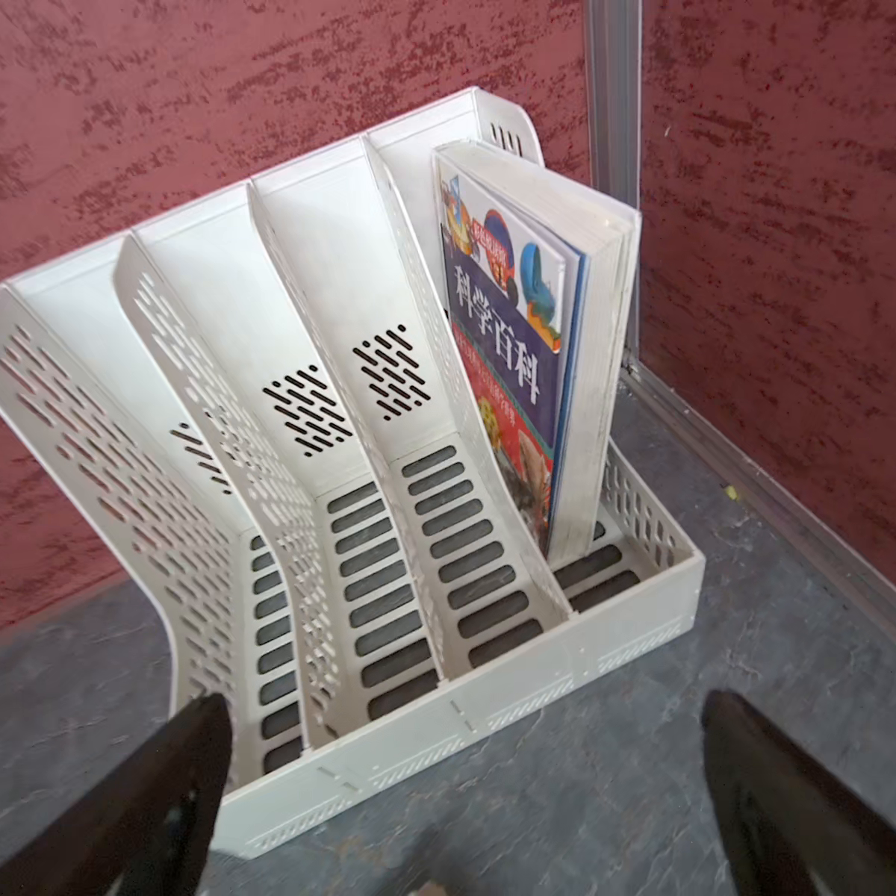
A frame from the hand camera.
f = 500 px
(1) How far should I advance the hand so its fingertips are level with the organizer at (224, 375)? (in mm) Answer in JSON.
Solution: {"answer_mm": 294}
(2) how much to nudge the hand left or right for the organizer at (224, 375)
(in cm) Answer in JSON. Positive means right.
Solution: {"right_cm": -17.7}
